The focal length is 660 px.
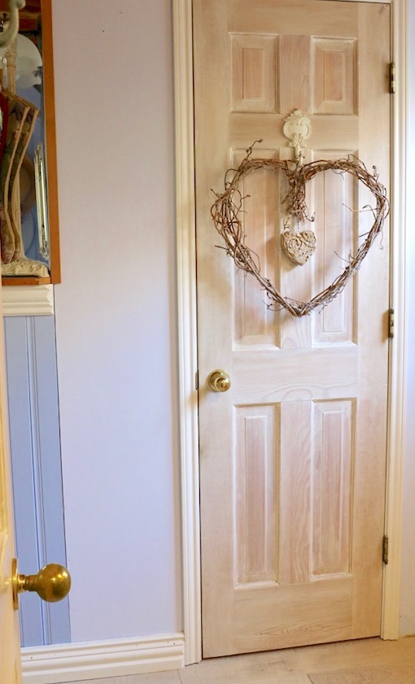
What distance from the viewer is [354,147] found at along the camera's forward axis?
7.14 ft

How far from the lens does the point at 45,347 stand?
2.09 m

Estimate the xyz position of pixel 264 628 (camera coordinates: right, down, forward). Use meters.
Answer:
(0.20, 1.00, 2.34)

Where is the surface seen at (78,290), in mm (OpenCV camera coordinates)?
(-411, -163, 2093)

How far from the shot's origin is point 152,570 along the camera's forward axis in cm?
224

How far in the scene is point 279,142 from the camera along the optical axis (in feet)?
6.96

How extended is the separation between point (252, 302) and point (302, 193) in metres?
0.38

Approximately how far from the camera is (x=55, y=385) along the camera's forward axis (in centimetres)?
211

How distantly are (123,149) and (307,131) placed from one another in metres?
0.60

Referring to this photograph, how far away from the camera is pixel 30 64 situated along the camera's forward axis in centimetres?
200

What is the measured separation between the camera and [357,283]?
87.9 inches

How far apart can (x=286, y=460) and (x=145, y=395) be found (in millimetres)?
540

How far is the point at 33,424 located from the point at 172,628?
0.86 m

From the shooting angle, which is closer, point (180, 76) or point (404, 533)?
point (180, 76)

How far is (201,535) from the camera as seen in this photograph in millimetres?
2250

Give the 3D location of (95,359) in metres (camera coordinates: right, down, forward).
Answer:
(-0.36, 0.06, 2.13)

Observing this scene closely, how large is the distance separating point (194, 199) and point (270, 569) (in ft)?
4.27

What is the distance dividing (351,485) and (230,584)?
1.77 feet

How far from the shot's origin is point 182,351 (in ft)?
7.08
